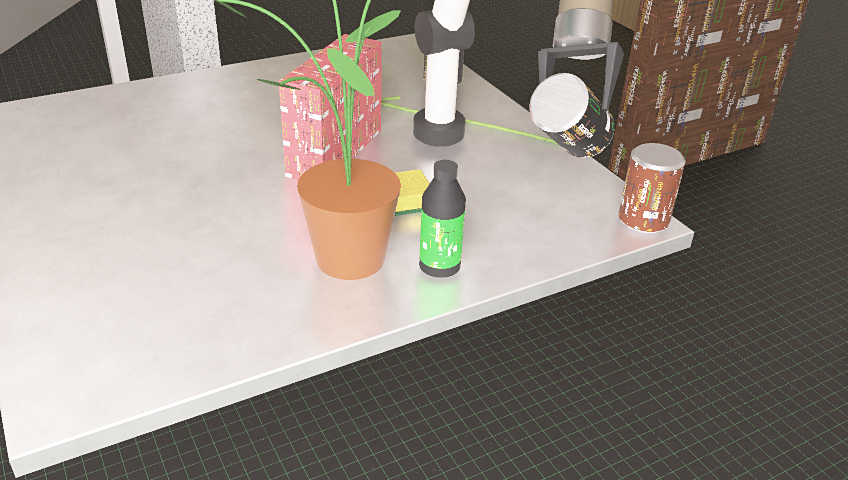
1. Estimate the depth separation of the spot at pixel (279, 72) relative to the box near (316, 114). In cm, please. Round it.
40
2. Identify whichever of the bottle near (442, 222) and the spot at pixel (103, 192) lies farther from the camera.
spot at pixel (103, 192)
3. Estimate the camera's range to the spot at pixel (402, 203). In cm, please. Round it.
117
4. Say which is nearer to the lens: the spot at pixel (198, 178) or the can near (571, 115).
can near (571, 115)
5. How far into the scene is the spot at pixel (598, 117), counting from the camera, in cm? Round it.
99
6. Determine whether the spot at pixel (497, 47) is located at a distance greater than 1000 cm from the camera.
Nope
7. What distance is the spot at pixel (339, 254) from the camera at, in cm? Round it.
103
